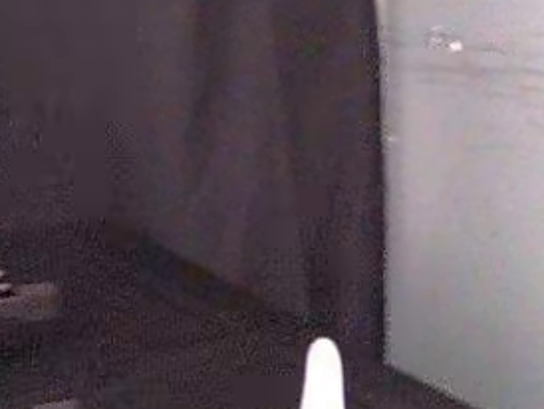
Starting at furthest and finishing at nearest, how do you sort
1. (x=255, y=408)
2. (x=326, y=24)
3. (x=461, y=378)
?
(x=461, y=378), (x=326, y=24), (x=255, y=408)

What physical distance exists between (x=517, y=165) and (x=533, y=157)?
0.070ft

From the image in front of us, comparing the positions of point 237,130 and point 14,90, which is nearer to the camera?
point 14,90

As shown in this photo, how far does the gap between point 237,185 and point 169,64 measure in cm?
16.5

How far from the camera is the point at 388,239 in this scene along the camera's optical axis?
0.96 metres

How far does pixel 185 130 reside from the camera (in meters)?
0.89

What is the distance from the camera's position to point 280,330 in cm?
62.2

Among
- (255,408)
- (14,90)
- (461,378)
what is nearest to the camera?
(255,408)

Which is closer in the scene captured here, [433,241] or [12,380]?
[12,380]

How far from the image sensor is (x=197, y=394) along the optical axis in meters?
0.54

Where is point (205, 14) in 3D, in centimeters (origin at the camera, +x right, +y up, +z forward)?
(-7.4, 21.1, 85.6)

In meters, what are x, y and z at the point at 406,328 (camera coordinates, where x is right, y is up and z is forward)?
(0.166, -0.153, 0.984)

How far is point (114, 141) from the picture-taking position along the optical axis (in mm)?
874

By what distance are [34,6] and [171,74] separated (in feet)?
0.54

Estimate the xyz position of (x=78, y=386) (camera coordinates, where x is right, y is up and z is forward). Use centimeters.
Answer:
(-13.6, -12.8, 55.8)

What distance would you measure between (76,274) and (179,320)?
15.3 centimetres

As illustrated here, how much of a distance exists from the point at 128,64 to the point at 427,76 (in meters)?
0.33

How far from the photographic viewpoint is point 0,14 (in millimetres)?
772

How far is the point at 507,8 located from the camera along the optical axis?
30.15 inches

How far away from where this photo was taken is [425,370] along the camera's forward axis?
3.201 feet

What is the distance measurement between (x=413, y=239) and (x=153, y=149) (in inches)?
12.78

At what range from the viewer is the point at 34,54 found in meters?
0.80
